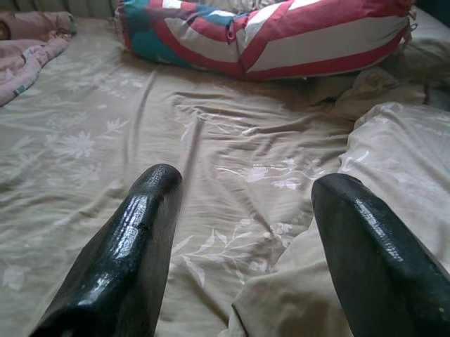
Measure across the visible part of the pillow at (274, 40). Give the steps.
Actual size: about 84.9 cm
Edges: (121, 40), (400, 40)
Apparent size = 400 - 121 = 279 px
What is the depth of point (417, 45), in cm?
75.5
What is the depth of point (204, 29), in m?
0.865
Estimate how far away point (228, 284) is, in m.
0.393
